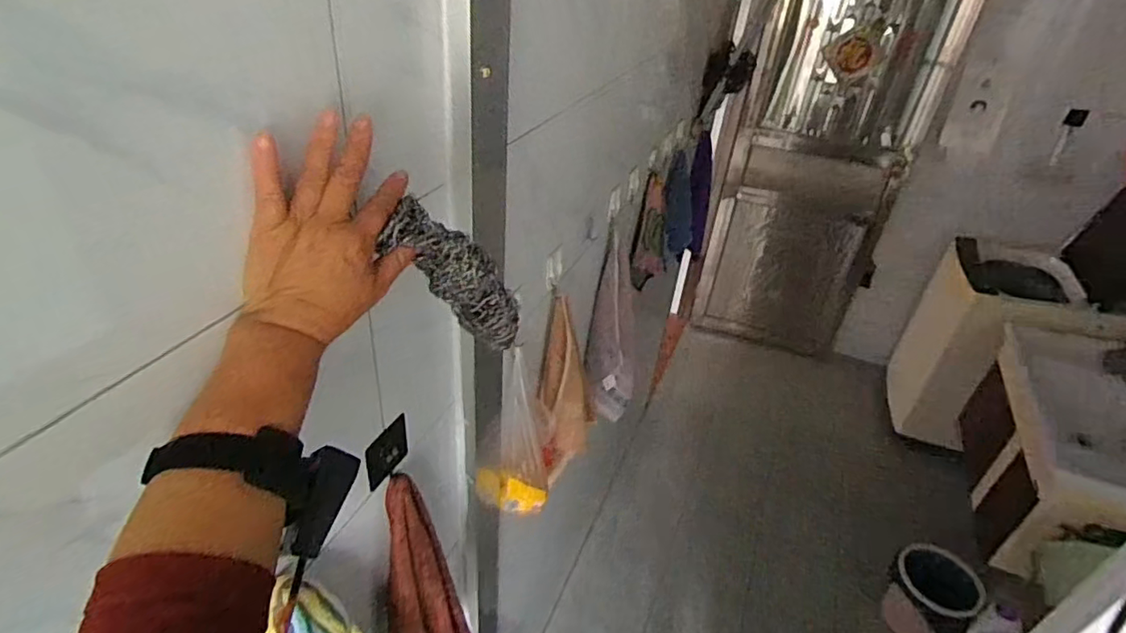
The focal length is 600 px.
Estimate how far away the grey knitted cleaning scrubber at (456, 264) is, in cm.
47.4
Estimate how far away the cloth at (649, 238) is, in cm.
150.9
